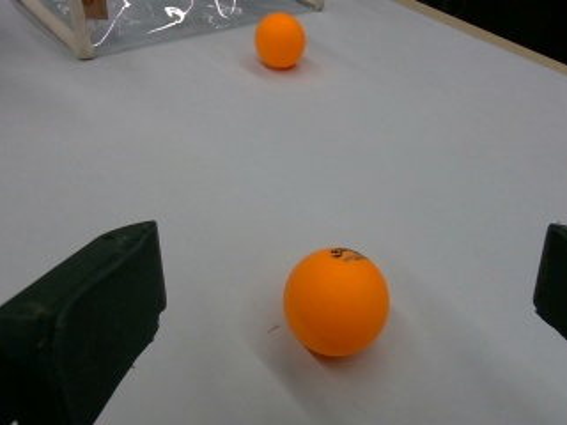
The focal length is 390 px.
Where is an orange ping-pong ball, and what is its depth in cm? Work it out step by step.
Position in the image: (337, 296)
Opposite edges: (336, 248), (336, 355)
Size in the image = 355 − 248 = 107 px
Real size ≈ 3.7 cm
Distance = focal length × real size / size in the image = 390 × 3.7 / 107 = 13.5 cm
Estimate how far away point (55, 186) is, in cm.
19.5
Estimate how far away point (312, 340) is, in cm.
13.4
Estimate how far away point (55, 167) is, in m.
0.20
